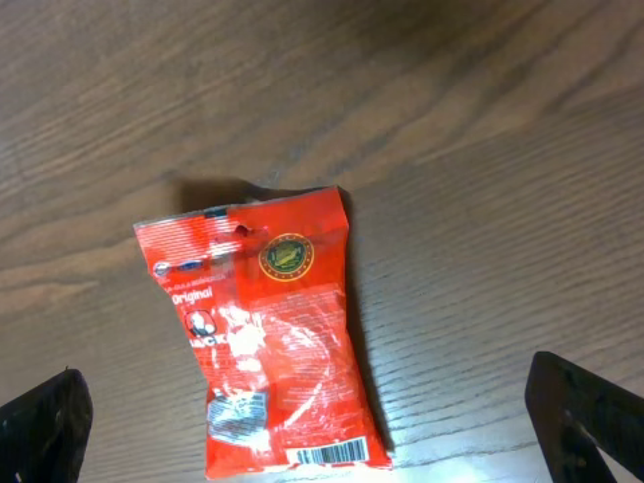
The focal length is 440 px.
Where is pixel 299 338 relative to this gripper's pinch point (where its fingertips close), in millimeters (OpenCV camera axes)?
(-6, 16, 132)

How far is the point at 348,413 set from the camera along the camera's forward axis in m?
0.232

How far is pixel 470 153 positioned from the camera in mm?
233

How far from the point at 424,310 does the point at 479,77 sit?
4.99 inches

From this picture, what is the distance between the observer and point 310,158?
0.814 ft

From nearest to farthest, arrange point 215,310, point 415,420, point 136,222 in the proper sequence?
point 215,310 < point 415,420 < point 136,222

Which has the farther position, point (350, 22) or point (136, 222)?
point (136, 222)

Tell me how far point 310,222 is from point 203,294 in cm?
7.0

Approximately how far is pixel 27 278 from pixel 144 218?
0.104 m

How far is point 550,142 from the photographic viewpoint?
22.6 centimetres

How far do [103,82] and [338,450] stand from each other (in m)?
0.261

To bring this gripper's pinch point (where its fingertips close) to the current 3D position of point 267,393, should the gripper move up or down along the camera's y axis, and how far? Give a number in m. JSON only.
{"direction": "down", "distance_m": 0.048}

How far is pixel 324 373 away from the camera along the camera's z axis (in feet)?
0.745

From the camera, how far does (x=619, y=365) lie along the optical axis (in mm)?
230

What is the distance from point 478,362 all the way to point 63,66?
312 mm

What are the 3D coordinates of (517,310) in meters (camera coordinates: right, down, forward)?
(0.103, 0.037, 0.236)

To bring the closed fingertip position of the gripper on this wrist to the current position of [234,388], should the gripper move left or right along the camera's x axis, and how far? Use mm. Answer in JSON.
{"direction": "left", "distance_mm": 43}

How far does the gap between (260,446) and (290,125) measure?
17.9 centimetres

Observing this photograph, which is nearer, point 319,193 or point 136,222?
point 319,193

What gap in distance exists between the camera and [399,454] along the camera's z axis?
0.837ft

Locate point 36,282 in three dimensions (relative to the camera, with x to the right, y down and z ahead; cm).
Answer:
(-19.8, 2.9, 29.0)

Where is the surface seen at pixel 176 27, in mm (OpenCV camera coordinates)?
(-87, -129, 255)

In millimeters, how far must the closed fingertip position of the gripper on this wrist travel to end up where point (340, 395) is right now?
145

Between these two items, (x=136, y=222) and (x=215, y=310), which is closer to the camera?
(x=215, y=310)

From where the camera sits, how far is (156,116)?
26.3 centimetres

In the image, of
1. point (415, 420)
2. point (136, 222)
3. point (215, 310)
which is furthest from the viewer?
point (136, 222)

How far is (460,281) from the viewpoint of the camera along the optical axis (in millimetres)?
240
